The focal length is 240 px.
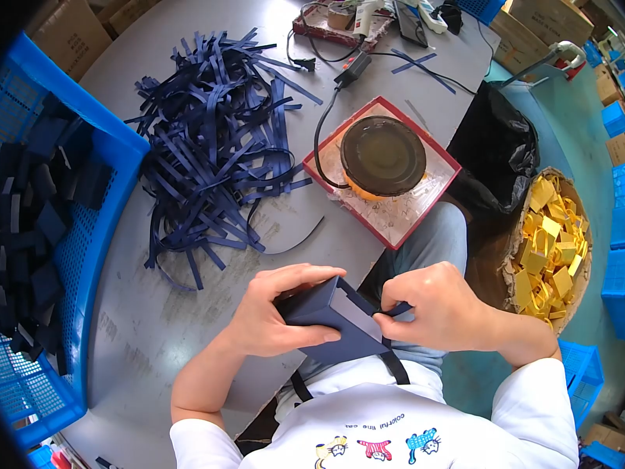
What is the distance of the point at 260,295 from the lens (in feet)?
0.657

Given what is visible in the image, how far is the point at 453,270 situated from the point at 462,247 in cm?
28.3

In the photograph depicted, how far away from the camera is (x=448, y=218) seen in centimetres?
42.3

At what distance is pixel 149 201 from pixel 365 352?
0.417 meters

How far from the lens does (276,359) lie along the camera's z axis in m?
0.339

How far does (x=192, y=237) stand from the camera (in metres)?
0.347

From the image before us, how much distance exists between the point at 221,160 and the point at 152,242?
0.184 m

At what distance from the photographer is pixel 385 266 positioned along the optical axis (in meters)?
0.560

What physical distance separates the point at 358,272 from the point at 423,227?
195mm

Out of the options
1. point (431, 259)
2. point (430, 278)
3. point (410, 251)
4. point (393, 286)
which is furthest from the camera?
point (410, 251)

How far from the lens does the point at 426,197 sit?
1.177ft

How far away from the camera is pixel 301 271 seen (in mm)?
204

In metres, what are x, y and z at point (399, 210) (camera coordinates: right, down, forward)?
(0.134, -0.038, 0.359)

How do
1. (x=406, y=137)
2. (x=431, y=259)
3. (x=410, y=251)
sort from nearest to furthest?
1. (x=406, y=137)
2. (x=431, y=259)
3. (x=410, y=251)

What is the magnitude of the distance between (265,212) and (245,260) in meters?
0.079

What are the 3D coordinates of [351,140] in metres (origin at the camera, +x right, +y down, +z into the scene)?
(0.049, -0.122, 0.293)

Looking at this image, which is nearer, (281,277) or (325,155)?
(281,277)

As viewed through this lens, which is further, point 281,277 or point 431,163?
point 431,163

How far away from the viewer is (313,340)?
19.4 centimetres

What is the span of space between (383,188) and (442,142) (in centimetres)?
20.8

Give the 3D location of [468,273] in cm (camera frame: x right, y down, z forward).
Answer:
(61.2, 15.2, 80.2)

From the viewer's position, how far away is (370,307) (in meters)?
0.232

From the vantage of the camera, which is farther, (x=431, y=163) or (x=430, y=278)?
(x=431, y=163)
